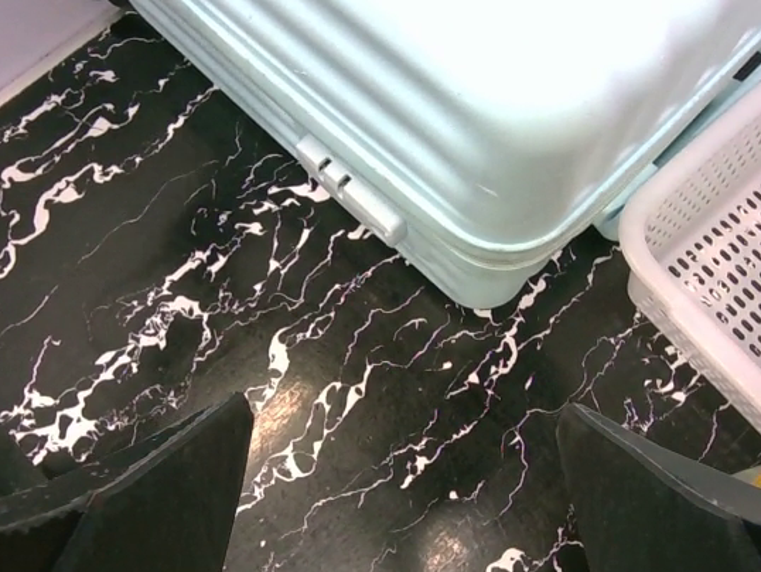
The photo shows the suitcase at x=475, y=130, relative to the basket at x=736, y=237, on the left.
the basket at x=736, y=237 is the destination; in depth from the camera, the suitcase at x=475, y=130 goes farther
